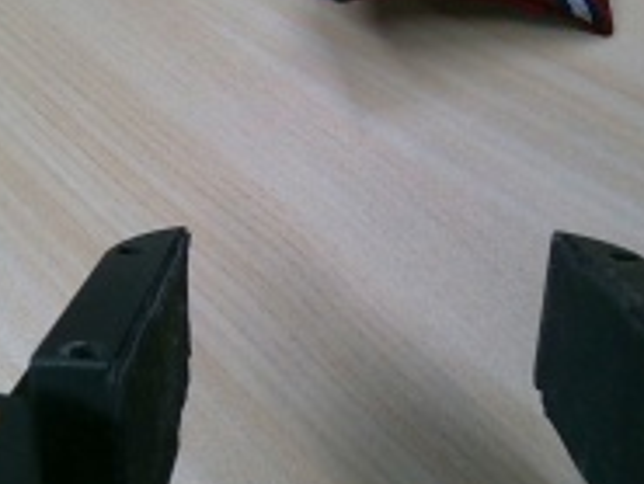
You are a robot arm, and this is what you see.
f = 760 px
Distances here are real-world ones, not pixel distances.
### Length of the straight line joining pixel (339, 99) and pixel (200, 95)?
1.2 in

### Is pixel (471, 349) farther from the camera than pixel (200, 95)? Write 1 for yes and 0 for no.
0

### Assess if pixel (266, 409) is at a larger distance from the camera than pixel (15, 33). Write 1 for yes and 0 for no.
0

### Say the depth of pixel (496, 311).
5.4 in

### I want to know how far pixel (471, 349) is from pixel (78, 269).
3.1 in

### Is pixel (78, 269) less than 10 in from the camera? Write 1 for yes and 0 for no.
1

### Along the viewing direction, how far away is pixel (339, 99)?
6.3 in

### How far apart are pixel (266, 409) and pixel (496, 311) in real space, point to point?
1.8 in

